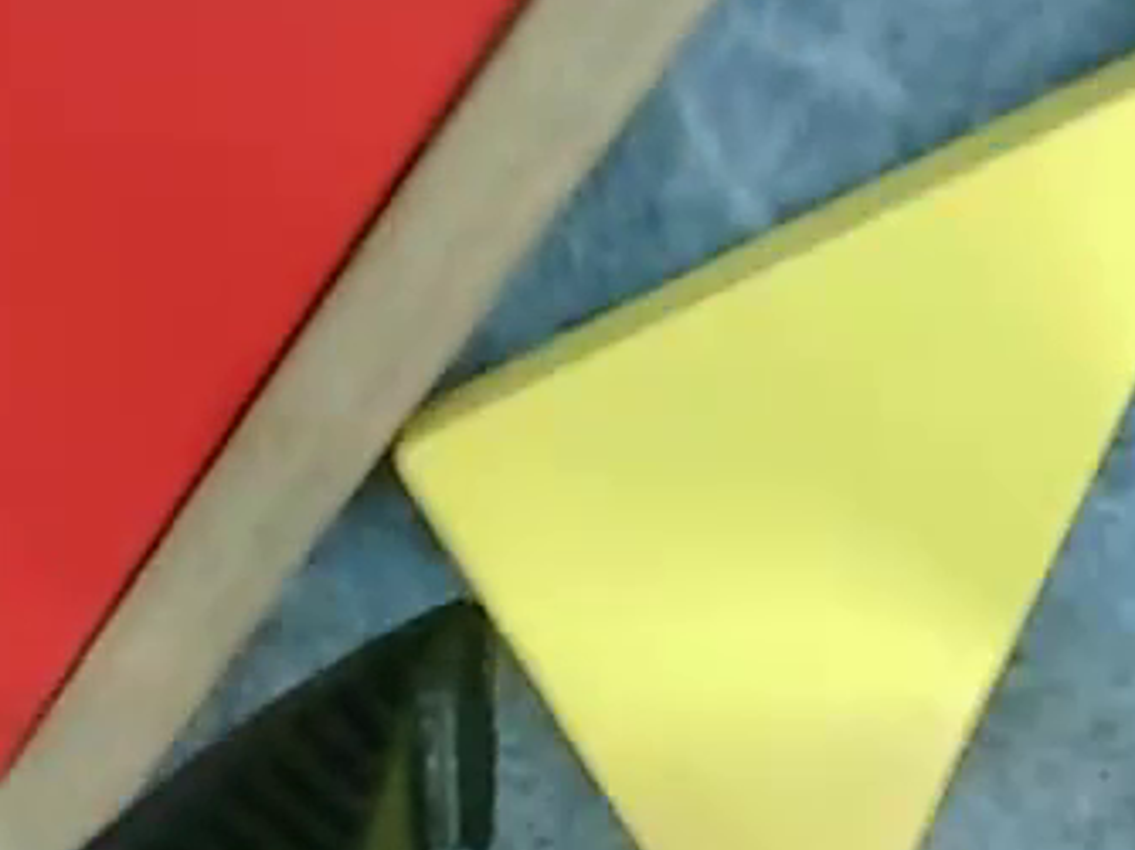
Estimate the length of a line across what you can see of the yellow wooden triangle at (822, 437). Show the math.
Physical size: about 3.7 cm
Edge pixels: (585, 324), (1058, 550)
Apparent size = sqrt((1058 - 585)^2 + (550 - 324)^2) = 524 px
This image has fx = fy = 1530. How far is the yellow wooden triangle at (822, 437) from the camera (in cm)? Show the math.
Depth = focal length * physical size / apparent size = 1530 * 3.7 / 524 = 10.8 cm
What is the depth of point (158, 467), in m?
0.111
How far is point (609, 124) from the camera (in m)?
0.102
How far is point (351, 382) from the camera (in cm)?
10.9
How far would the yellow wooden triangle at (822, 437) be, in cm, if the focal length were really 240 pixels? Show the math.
Depth = focal length * physical size / apparent size = 240 * 3.7 / 524 = 1.7 cm
